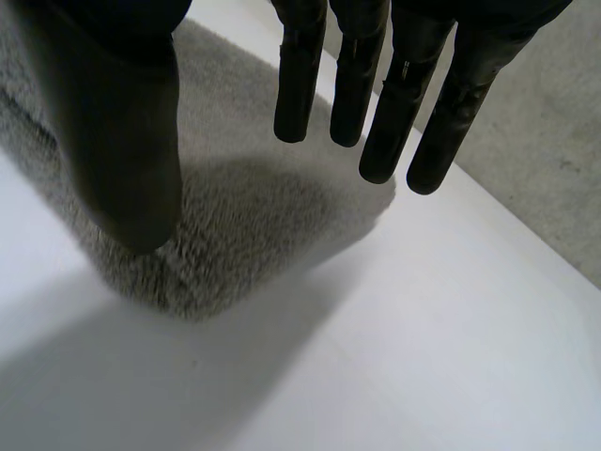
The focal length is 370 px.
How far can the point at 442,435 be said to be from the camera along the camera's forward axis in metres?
0.187

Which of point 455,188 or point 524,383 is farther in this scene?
point 455,188

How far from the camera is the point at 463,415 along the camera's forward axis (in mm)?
204

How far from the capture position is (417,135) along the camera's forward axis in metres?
0.632

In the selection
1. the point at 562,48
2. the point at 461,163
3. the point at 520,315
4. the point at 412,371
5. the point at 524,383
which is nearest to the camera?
the point at 412,371

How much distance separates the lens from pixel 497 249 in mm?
431

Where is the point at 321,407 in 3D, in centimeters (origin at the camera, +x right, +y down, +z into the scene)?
(1.1, 8.1, 16.2)

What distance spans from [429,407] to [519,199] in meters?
0.532

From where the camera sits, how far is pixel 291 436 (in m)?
0.147

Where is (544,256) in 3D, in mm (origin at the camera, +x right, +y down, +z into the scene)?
(357, 50, 530)

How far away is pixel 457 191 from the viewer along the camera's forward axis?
1.731 ft

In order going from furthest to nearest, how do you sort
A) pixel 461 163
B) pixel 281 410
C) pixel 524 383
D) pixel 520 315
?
pixel 461 163 > pixel 520 315 > pixel 524 383 > pixel 281 410

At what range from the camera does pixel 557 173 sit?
1.885 feet

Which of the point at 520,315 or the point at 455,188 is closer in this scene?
the point at 520,315

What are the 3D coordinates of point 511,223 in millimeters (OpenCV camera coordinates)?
(331, 1, 568)

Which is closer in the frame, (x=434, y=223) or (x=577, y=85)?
(x=434, y=223)

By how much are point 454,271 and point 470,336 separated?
73 mm

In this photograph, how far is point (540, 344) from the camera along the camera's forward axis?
0.316 m

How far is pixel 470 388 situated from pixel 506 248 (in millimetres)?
285

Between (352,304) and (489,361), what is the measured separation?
0.385ft

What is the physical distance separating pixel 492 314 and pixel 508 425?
10.2 centimetres

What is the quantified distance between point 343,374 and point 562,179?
574mm

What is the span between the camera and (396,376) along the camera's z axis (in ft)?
0.650
